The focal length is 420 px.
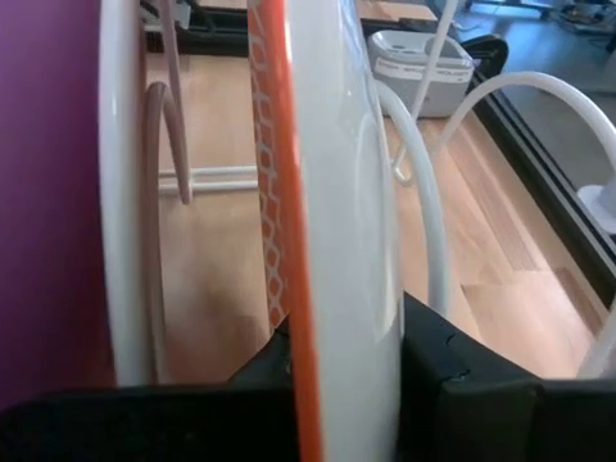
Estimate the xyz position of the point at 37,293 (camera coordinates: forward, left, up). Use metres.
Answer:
(0.070, 0.044, -0.010)

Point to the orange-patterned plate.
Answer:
(324, 193)

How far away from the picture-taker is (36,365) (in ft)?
0.235

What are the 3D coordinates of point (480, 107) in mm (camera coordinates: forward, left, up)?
(402, -171, 122)

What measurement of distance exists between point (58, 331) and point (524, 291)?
0.265 m

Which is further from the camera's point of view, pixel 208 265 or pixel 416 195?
pixel 416 195

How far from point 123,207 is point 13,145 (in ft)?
0.063

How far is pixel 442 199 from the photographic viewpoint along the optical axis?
31.5 cm

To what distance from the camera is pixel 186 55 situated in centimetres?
42.1

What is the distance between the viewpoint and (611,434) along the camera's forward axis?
3.4 centimetres

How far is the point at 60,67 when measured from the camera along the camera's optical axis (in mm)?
71

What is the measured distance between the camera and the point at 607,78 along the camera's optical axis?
7.634ft

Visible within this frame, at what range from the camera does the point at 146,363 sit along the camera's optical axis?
67 millimetres

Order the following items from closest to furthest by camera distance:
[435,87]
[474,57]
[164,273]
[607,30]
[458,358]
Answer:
[458,358]
[164,273]
[435,87]
[474,57]
[607,30]

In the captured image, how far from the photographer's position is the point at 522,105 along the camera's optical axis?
212.4 centimetres

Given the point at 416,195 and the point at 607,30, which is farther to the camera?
the point at 607,30

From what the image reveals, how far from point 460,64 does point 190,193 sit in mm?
247

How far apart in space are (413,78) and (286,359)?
0.331m
